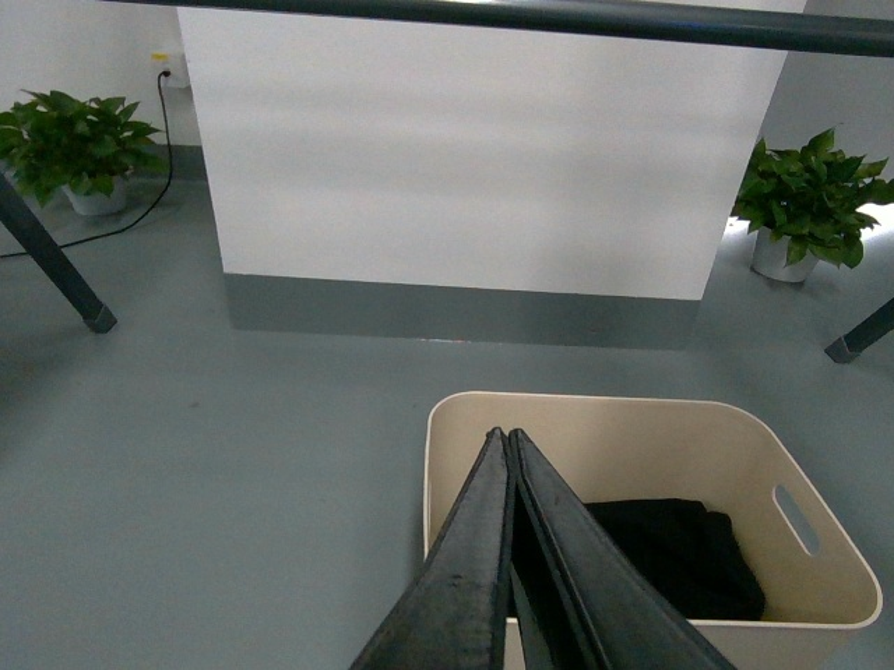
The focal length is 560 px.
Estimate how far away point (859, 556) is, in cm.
45.9
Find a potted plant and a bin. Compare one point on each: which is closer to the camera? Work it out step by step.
Potted plant: at (63, 143), depth ≈ 135.5 cm
Bin: at (616, 447), depth ≈ 63.3 cm
Compare the depths: 63.3 < 135.5
Closer: bin
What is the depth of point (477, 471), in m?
0.09
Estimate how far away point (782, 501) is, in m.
0.59
